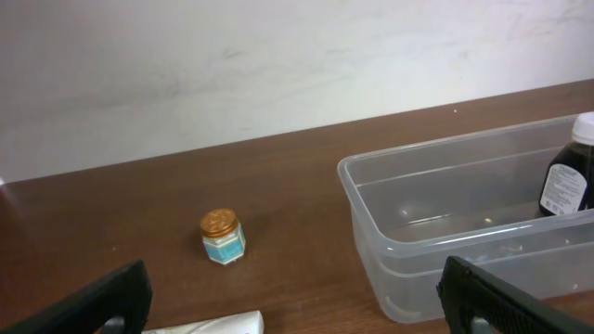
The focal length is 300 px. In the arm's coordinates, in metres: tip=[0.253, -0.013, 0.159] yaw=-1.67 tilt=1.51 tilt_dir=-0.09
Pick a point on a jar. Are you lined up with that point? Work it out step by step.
Jar: pixel (224, 239)
Spot straight below the gripper: below the picture
Offset right in the picture: about -0.096 m
Offset up in the picture: about 0.170 m
Picture right, in the arm's axes = (cos(yaw), sin(yaw)) = (cos(-1.67), sin(-1.67)) = (-0.099, -0.995)
Picture up, in the arm's axes = (-sin(yaw), cos(yaw)) = (0.995, -0.099)
Move = offset right * picture right + offset up * picture up = -0.096 * (-0.099, -0.995) + 0.170 * (0.995, -0.099) = (0.179, 0.079) m
New position = tip + move = (0.253, -0.013) + (0.179, 0.079) = (0.432, 0.066) m
Length of the move = sqrt(0.179^2 + 0.079^2) = 0.196 m
Lined up (within 0.02 m)? 0.196 >= 0.02, so no
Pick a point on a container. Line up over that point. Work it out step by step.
Container: pixel (444, 193)
Spot straight below the gripper: below the picture
Offset right in the picture: about 0.145 m
Offset up in the picture: about 0.211 m
Picture right, in the arm's axes = (cos(yaw), sin(yaw)) = (cos(-1.67), sin(-1.67)) = (-0.099, -0.995)
Picture up, in the arm's axes = (-sin(yaw), cos(yaw)) = (0.995, -0.099)
Move = offset right * picture right + offset up * picture up = 0.145 * (-0.099, -0.995) + 0.211 * (0.995, -0.099) = (0.196, -0.165) m
New position = tip + move = (0.253, -0.013) + (0.196, -0.165) = (0.449, -0.178) m
Length of the move = sqrt(0.196^2 + (-0.165)^2) = 0.256 m
Lined up before the move (within 0.02 m)? 0.256 >= 0.02, so no
